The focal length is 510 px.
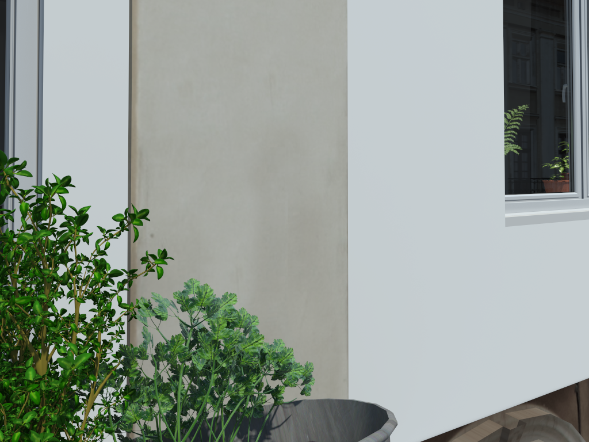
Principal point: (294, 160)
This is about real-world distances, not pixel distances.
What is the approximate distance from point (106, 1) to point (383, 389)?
1470mm

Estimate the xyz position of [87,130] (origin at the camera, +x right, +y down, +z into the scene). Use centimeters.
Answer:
(-51, -7, 124)

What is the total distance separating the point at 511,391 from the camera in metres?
2.05

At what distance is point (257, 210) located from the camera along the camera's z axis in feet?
4.51

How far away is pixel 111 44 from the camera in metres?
1.28

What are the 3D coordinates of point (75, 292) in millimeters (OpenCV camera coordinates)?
(-137, 82, 316)

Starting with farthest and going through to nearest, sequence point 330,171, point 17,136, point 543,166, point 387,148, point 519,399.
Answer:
point 543,166, point 519,399, point 387,148, point 330,171, point 17,136

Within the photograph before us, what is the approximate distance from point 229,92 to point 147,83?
0.22 metres

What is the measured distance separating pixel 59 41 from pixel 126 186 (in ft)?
1.26

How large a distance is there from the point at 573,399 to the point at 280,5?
215 centimetres

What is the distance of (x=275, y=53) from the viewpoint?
1414 mm

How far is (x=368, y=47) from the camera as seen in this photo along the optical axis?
5.60 feet

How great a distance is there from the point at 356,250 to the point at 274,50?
0.70m

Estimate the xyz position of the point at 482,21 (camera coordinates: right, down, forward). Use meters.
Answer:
(0.74, -0.55, 2.01)

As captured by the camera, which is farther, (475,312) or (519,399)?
(519,399)

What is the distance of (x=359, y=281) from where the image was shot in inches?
65.6

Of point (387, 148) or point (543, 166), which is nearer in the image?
point (387, 148)

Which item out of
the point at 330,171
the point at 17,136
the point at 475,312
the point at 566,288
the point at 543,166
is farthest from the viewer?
the point at 543,166

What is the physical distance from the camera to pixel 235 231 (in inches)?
52.8

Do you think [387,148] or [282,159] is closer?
[282,159]

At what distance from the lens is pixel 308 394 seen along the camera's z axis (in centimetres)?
46

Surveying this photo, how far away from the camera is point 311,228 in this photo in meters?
1.47

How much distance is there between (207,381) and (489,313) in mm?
1857
